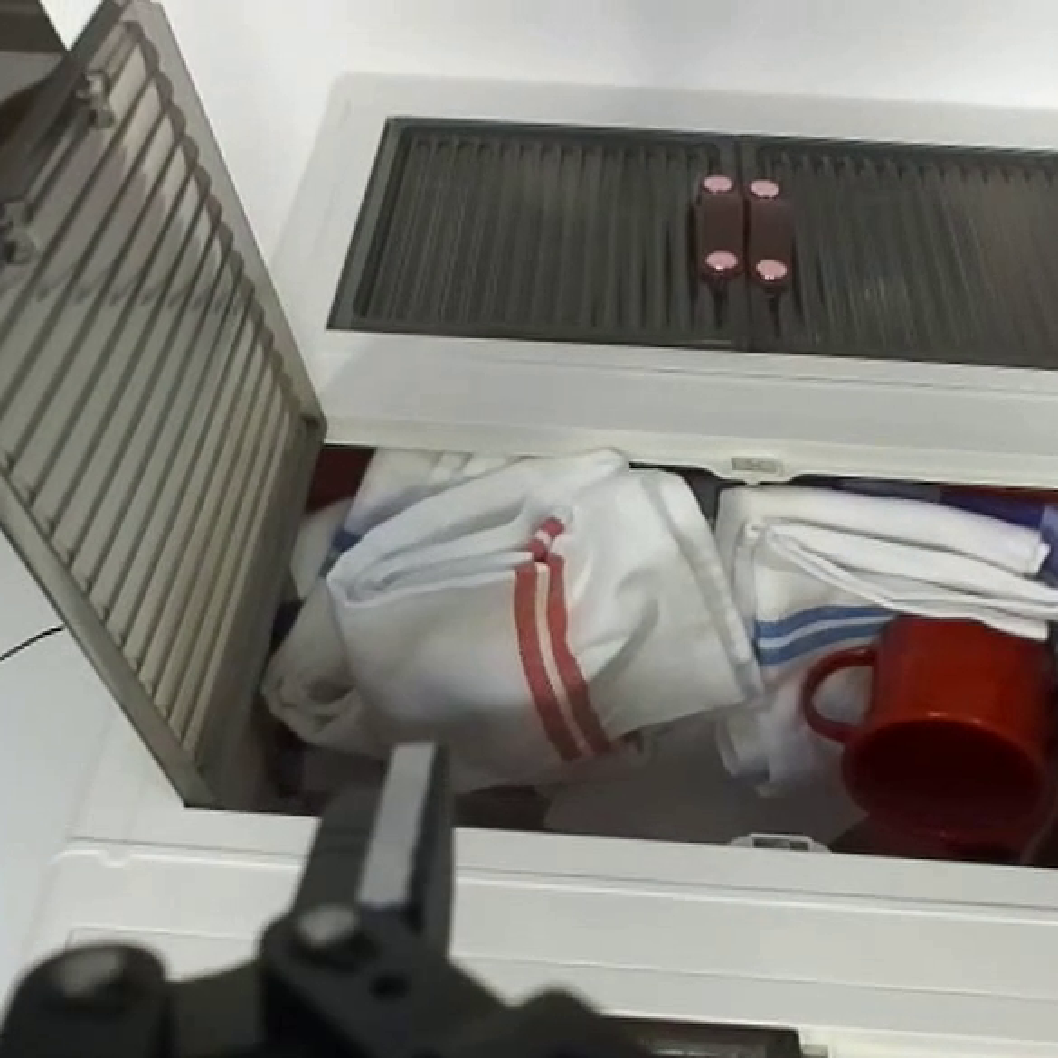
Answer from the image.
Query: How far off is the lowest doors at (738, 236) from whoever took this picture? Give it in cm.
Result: 64.8
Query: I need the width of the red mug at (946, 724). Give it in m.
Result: 0.111
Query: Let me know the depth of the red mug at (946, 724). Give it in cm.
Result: 56.6
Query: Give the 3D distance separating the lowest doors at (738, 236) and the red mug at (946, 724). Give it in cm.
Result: 26.0
